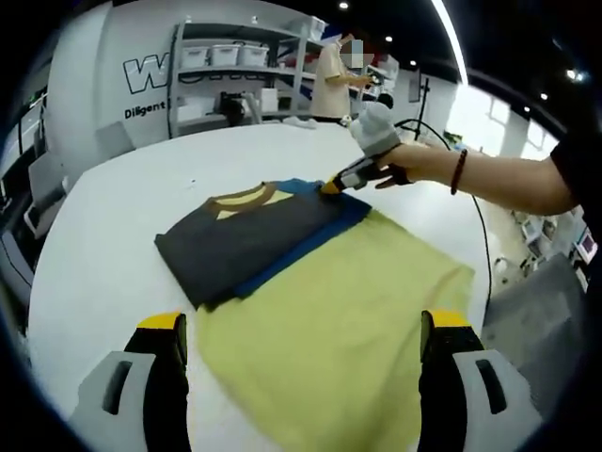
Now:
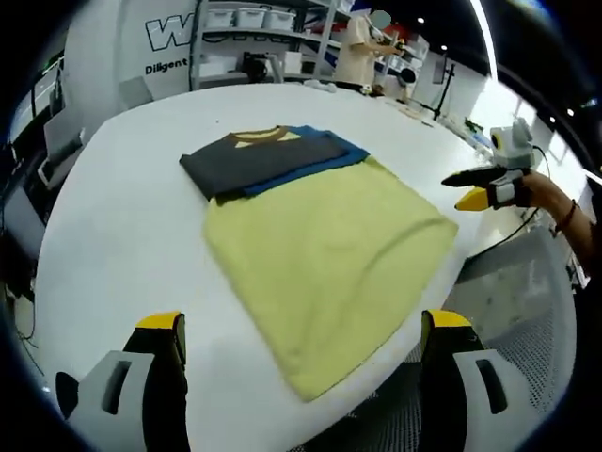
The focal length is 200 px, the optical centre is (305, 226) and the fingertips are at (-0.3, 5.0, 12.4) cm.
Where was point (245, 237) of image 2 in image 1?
[249, 358]
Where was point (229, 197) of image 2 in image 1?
[219, 299]
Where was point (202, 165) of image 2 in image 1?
[182, 252]
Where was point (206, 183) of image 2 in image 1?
[189, 282]
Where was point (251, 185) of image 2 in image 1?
[243, 281]
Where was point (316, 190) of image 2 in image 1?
[321, 269]
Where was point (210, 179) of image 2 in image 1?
[193, 276]
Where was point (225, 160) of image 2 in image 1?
[207, 243]
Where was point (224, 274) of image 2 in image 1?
[236, 405]
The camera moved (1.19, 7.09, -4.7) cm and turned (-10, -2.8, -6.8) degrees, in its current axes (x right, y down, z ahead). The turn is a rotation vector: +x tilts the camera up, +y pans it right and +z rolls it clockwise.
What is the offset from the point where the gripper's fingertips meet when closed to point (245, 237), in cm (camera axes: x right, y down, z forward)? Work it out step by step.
Same point in image 1: (249, 358)
Lens distortion: too large to triangulate
Depth ≈ 21.1 cm
Right of the camera ≈ -6.6 cm
Down from the camera ≈ 1.3 cm
Offset = (right, down, depth) − fingertips = (-6.6, 1.3, 21.1) − (-0.3, 5.0, 12.4) = (-6.3, -3.7, 8.7) cm
Between the fingers? no
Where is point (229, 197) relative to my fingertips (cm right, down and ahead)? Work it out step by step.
Same point in image 1: (219, 299)
Lens distortion: too large to triangulate
Depth ≈ 24.8 cm
Right of the camera ≈ -10.1 cm
Down from the camera ≈ -3.8 cm
Offset = (right, down, depth) − fingertips = (-10.1, -3.8, 24.8) − (-0.3, 5.0, 12.4) = (-9.8, -8.8, 12.4) cm
Between the fingers? no
